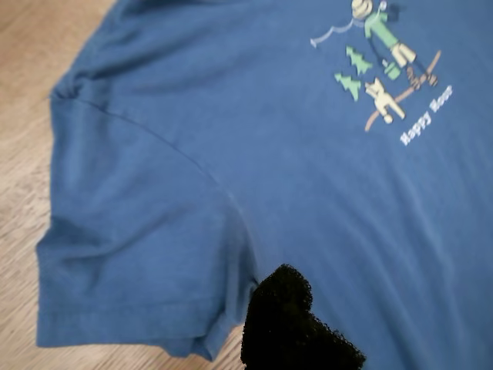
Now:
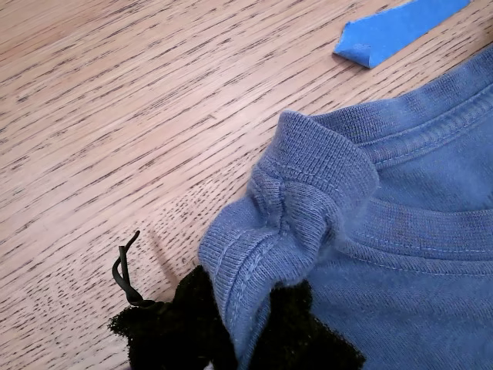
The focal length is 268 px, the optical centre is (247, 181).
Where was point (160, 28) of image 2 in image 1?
out of view
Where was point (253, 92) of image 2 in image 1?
out of view
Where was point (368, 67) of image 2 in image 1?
out of view
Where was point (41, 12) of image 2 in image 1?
out of view
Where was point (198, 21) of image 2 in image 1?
out of view
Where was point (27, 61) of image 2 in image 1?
out of view
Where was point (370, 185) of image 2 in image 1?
out of view
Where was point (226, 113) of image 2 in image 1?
out of view
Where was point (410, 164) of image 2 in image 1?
out of view
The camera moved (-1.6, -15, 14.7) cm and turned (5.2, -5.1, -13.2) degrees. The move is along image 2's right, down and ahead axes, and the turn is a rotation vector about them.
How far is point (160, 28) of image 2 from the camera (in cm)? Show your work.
Same point in image 1: out of view, so can't triangulate
Depth ~ 8.5 cm
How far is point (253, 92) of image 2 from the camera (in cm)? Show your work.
Same point in image 1: out of view, so can't triangulate
Depth ~ 8.6 cm
